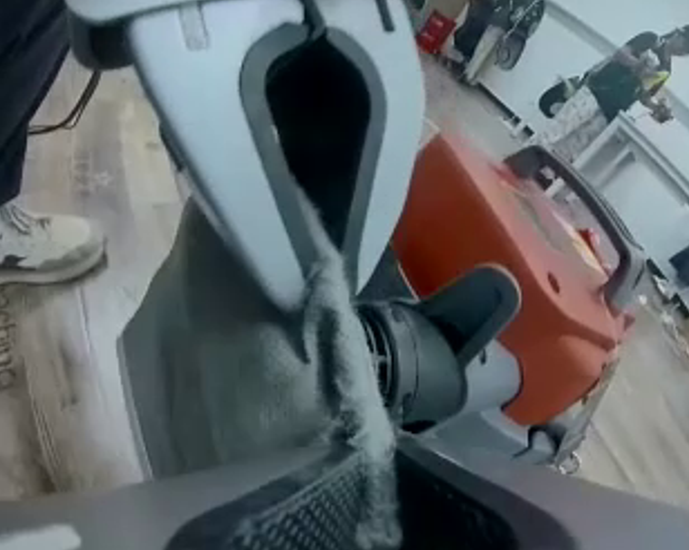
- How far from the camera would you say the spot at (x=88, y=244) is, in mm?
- 453 mm
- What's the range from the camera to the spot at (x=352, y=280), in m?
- 0.119 m
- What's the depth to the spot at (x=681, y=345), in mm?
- 1936 mm
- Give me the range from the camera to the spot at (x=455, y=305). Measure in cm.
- 13.9 cm
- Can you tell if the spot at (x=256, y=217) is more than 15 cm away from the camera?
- No
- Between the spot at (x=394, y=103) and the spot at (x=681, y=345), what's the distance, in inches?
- 130.3 in
